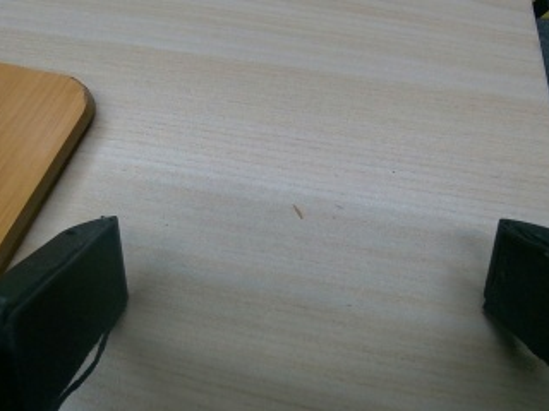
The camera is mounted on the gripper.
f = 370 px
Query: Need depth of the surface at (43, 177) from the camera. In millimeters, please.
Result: Approximately 103 mm.
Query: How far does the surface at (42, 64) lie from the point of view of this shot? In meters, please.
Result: Approximately 0.13 m.
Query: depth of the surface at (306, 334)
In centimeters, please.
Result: Approximately 9 cm.
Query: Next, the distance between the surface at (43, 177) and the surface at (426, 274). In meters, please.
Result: Approximately 0.11 m.
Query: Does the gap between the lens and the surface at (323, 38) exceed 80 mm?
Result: Yes.
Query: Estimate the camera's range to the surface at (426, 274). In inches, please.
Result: Approximately 4 in.
